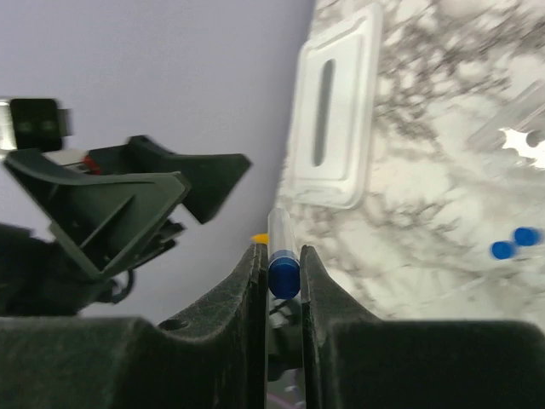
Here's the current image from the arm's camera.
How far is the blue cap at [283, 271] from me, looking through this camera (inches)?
Approximately 5.4 in.

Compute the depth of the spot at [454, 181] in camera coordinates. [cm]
Approximately 37.4 cm.

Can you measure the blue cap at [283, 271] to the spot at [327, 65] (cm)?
Approximately 52.4 cm.

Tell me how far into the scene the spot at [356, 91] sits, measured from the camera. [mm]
Approximately 518 mm.

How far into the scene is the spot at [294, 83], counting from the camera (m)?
Approximately 0.751 m.

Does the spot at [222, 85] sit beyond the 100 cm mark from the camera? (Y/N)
N.

